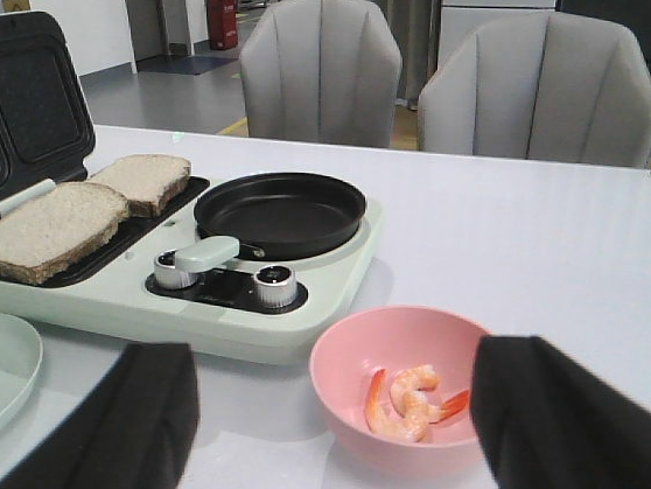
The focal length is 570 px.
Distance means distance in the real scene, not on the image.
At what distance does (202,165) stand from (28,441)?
21.50 inches

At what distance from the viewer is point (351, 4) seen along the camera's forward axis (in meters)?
1.738

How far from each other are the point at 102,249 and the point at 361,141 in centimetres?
138.2

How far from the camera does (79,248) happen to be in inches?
19.09

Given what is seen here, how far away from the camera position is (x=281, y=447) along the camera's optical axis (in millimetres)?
387

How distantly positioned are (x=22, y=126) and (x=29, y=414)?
31.6 centimetres

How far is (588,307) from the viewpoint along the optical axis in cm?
52.9

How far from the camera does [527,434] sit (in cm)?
8.1

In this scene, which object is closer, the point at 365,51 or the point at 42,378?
the point at 42,378

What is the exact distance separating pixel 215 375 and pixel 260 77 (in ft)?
4.639

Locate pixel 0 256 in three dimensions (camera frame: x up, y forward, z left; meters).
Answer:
(-0.009, 0.474, 0.267)

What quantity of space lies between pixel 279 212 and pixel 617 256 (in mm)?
357

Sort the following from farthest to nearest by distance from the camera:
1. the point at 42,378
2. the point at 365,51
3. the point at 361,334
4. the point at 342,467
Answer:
the point at 365,51 > the point at 42,378 > the point at 361,334 > the point at 342,467

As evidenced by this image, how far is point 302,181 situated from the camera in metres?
0.607

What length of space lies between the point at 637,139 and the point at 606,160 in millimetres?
76

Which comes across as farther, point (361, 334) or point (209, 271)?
point (209, 271)

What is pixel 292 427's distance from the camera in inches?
15.84

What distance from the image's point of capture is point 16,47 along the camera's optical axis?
577 millimetres

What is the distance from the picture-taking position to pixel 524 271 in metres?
0.587

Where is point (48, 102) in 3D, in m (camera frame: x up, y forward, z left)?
(0.154, 0.620, 0.300)

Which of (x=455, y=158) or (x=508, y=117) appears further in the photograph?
(x=508, y=117)

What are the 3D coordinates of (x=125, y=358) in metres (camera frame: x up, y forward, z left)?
(-0.019, 0.096, 0.033)

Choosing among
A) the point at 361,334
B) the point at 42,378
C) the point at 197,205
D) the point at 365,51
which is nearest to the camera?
the point at 361,334
